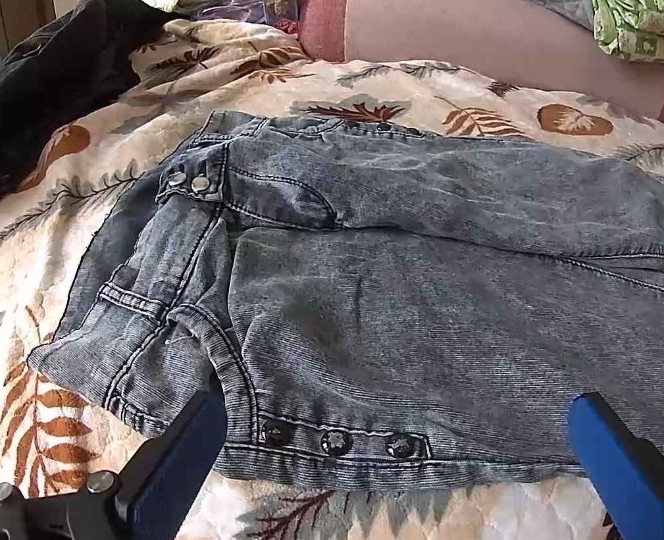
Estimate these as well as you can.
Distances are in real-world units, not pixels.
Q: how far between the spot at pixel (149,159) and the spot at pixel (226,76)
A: about 234 mm
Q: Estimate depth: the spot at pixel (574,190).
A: about 322 mm
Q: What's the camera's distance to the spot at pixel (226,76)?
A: about 533 mm
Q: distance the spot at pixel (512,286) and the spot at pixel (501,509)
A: about 147 mm
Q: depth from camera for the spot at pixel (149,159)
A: about 373 mm
